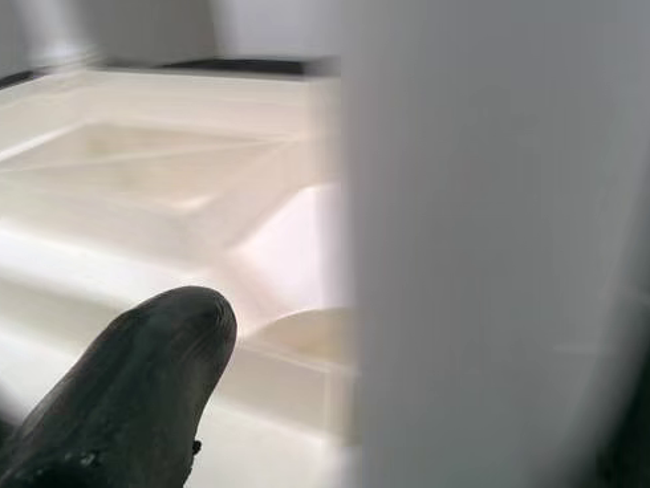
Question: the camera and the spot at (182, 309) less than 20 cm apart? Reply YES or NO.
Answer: YES

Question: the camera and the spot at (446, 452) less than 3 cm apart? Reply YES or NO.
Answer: NO

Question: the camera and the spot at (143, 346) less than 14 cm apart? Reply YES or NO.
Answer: YES

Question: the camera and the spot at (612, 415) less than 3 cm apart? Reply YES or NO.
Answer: NO

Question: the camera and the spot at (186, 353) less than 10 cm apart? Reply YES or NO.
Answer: YES

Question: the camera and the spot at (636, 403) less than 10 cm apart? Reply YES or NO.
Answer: YES

